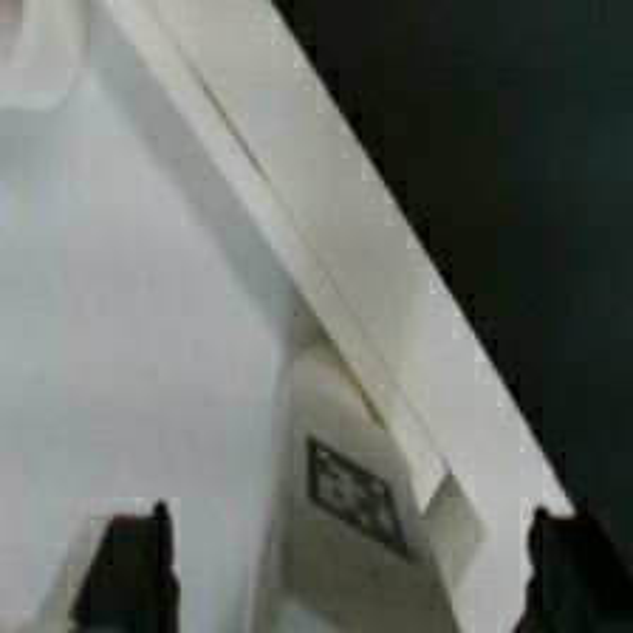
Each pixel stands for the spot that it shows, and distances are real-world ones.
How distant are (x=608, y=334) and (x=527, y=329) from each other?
3.0 cm

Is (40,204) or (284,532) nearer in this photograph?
(284,532)

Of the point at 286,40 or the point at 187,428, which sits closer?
the point at 286,40

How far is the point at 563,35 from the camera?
0.481 ft

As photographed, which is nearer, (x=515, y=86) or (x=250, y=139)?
(x=250, y=139)

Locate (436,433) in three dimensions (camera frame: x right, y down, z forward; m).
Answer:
(0.034, 0.020, 0.131)

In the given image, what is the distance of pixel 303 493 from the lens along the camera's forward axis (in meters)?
0.082

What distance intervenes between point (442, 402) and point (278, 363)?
0.055 metres

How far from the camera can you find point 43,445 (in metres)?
0.151

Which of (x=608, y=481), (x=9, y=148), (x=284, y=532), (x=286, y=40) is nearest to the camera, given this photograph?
(x=284, y=532)

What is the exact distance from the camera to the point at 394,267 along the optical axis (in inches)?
4.89

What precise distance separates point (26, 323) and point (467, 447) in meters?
0.142

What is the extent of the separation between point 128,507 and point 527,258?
146 millimetres

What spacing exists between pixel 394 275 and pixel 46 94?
10.5cm

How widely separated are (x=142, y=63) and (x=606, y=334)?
16.5 cm

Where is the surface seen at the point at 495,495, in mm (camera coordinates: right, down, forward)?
(52, 31, 134)

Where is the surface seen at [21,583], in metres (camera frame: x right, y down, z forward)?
(-0.105, 0.053, 0.155)

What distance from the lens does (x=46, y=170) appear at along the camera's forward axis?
0.466 ft

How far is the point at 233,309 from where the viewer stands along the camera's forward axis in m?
0.150

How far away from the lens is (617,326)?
15.9 cm

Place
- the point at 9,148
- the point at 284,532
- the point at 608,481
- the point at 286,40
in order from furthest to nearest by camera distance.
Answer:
the point at 608,481 → the point at 9,148 → the point at 286,40 → the point at 284,532

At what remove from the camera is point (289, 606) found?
65mm

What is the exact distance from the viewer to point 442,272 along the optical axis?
0.153 m
